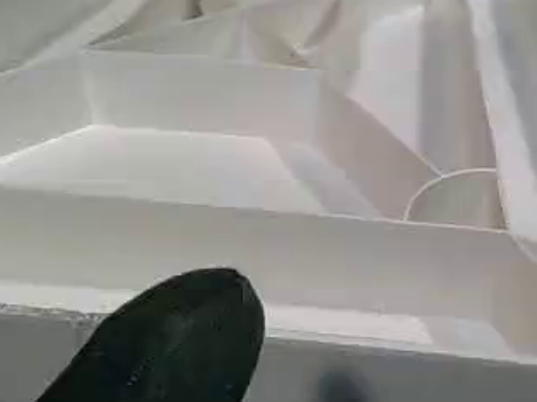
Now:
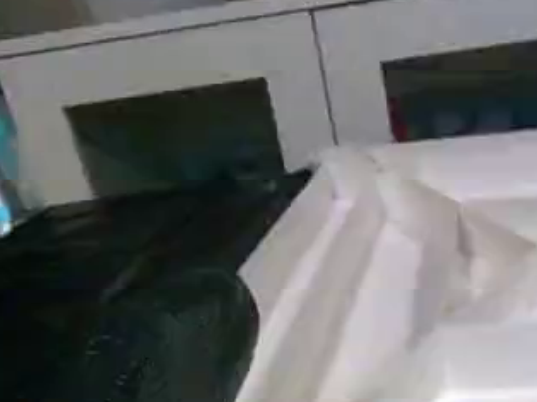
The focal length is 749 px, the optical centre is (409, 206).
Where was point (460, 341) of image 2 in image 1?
[113, 66]
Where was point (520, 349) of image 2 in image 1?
[173, 85]
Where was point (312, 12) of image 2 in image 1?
out of view
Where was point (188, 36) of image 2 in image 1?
out of view
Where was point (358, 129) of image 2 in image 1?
out of view
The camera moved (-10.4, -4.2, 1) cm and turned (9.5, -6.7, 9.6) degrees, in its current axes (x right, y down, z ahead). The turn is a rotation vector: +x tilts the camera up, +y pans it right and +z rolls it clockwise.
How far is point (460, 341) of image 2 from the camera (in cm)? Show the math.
Same point in image 1: (113, 66)
Lens distortion: small
With the camera's turn undone = (113, 66) rotated by (-9.5, 6.7, -9.6) degrees = (205, 236)
Parallax in x = 205 - 460 = -255 px
Pixels from centre = 205 - 409 = -204 px
Depth = (focal length * move right - pixels from centre * move ahead) / parallax = (749 * (-10.4) - (-204) * 1) / (-255) = (-7789.6 - (-204)) / (-255) = -7585.6 / (-255) = 29.7 cm
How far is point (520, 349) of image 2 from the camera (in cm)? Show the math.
Same point in image 1: (173, 85)
Lens distortion: small
With the camera's turn undone = (173, 85) rotated by (-9.5, 6.7, -9.6) degrees = (262, 244)
Parallax in x = 262 - 520 = -258 px
Pixels from centre = 262 - 409 = -147 px
Depth = (focal length * move right - pixels from centre * move ahead) / parallax = (749 * (-10.4) - (-147) * 1) / (-258) = (-7789.6 - (-147)) / (-258) = -7642.6 / (-258) = 29.6 cm
